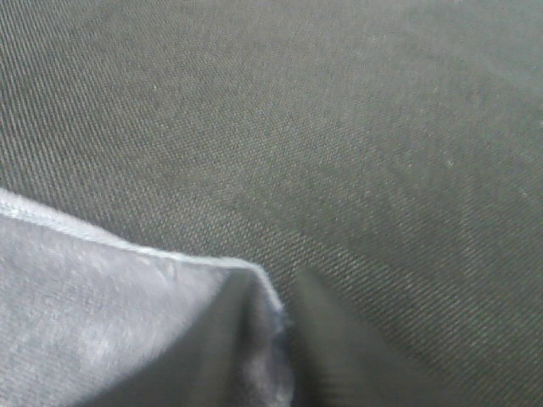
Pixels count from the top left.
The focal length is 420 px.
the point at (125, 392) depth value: 6 centimeters
